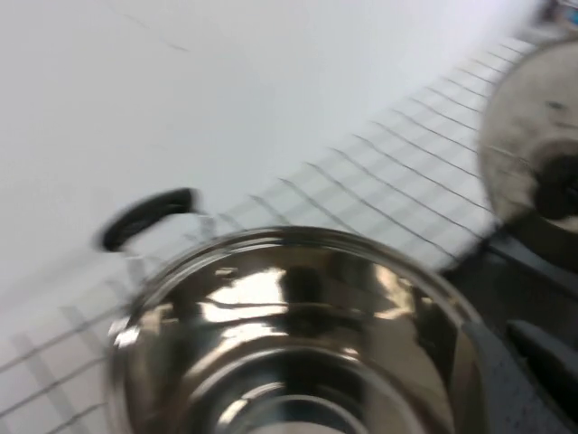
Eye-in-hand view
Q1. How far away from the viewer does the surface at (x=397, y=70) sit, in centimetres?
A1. 81.9 centimetres.

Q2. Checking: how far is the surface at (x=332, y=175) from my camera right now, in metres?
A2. About 0.722 metres from the camera.

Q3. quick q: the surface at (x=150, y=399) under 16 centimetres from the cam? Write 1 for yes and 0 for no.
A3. 0

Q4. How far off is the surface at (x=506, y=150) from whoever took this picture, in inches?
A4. The camera is 18.5 inches from the surface at (x=506, y=150).

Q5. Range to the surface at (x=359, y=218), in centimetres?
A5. Roughly 65.2 centimetres from the viewpoint.

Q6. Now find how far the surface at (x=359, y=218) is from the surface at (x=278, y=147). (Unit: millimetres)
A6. About 134 millimetres, straight-line.

